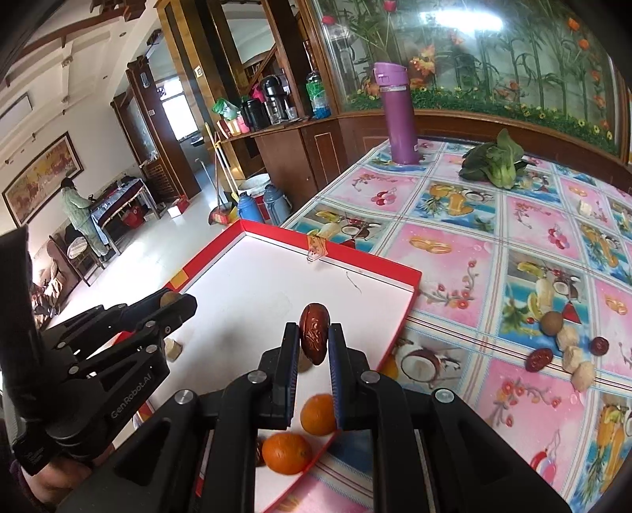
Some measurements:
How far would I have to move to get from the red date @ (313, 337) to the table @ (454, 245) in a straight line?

Around 22.8cm

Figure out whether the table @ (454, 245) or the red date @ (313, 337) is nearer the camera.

The red date

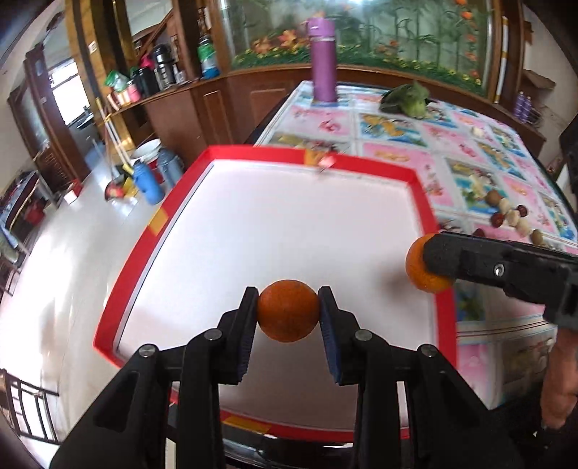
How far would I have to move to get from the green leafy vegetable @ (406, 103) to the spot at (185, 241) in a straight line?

Around 50.2cm

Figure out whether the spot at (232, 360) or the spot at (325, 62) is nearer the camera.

The spot at (232, 360)

